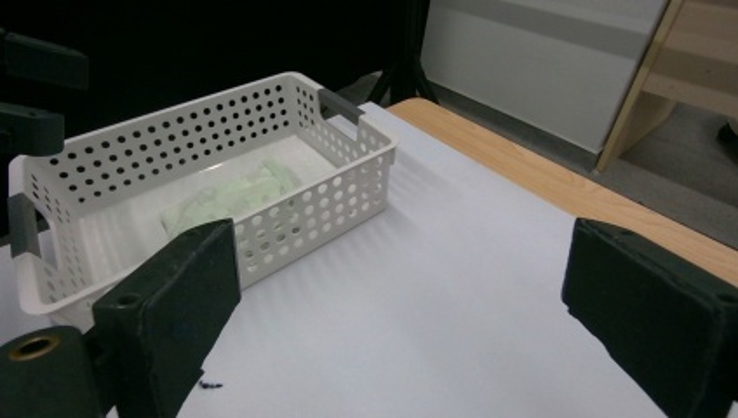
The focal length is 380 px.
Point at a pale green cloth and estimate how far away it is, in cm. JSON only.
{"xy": [223, 201], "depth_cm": 38.3}
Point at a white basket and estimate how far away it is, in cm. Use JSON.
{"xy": [131, 168], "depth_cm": 39.7}
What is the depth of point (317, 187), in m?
0.30
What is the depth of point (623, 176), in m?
1.35
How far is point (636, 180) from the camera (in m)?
1.33
